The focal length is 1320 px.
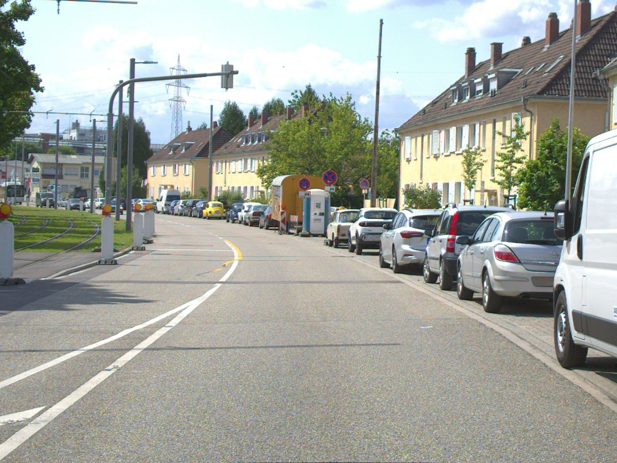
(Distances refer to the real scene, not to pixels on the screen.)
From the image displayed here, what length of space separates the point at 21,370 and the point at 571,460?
5.75 metres

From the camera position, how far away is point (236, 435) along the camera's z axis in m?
8.53

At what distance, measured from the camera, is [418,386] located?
1081cm

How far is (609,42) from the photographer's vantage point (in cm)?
5826

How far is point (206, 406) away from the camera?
978 cm

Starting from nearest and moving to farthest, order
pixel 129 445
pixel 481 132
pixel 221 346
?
pixel 129 445
pixel 221 346
pixel 481 132

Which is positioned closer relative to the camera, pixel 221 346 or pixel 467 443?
pixel 467 443

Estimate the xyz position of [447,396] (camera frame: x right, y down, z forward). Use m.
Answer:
(1.08, 1.27, 10.23)

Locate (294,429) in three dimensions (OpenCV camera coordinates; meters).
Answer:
(-0.09, 1.30, 8.78)

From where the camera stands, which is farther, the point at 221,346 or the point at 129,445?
the point at 221,346

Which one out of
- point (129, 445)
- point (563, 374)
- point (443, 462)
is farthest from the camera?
point (563, 374)

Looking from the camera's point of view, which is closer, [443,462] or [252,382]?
[443,462]

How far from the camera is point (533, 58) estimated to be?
2729 inches

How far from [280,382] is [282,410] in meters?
1.42

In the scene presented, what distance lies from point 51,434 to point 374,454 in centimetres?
211

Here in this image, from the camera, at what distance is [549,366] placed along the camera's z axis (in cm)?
1222

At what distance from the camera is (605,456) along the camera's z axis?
789 cm

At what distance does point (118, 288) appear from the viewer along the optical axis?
23097 mm

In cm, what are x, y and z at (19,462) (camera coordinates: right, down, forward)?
(-166, 131, 760)

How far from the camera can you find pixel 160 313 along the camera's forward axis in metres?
18.1

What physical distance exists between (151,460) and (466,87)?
69.1 m

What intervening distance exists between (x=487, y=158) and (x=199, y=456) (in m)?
59.2

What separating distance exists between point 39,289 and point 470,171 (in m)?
49.2
